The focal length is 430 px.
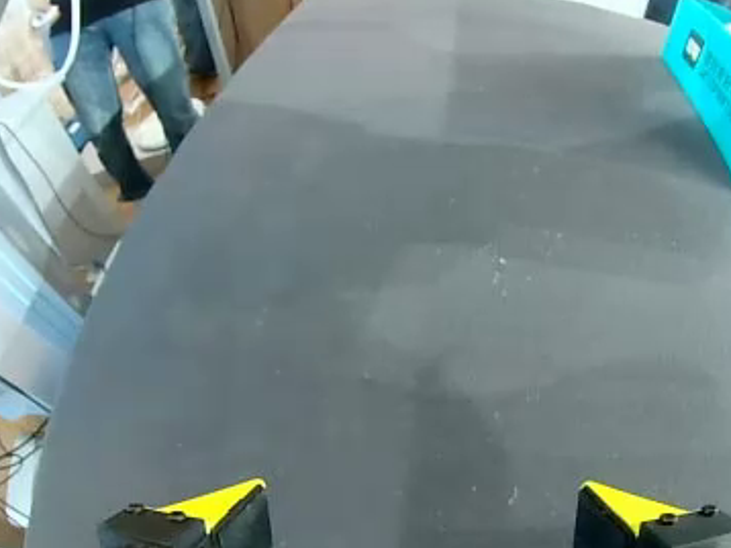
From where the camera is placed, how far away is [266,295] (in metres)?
0.318

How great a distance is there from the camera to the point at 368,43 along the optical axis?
55.7cm

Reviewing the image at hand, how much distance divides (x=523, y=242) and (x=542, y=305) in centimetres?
5.9

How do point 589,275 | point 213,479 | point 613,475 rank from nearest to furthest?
point 613,475 < point 213,479 < point 589,275

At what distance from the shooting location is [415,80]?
18.94 inches

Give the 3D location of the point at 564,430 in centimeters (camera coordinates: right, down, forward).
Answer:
(12.4, 9.7, 23.6)

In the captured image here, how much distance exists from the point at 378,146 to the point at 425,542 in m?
0.342

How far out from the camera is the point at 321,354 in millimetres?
285

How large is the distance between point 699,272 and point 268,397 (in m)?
0.366

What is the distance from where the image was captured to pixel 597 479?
0.703 ft

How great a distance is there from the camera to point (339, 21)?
2.046 feet

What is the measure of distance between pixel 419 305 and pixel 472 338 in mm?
44

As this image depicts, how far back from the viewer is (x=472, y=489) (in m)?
0.223

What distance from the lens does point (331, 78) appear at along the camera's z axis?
1.636ft

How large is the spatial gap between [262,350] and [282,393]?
3.7cm

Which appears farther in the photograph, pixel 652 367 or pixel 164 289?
pixel 164 289

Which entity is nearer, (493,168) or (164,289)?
(164,289)

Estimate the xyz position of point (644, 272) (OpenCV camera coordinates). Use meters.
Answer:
(0.225, -0.007, 0.298)

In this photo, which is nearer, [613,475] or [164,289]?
[613,475]

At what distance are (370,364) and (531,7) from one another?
74.0cm

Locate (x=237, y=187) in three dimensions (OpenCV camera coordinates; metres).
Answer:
(-0.123, -0.085, 0.395)

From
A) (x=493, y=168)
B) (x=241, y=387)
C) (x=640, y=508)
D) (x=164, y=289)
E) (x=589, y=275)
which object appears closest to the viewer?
(x=640, y=508)

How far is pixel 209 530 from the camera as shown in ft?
0.235
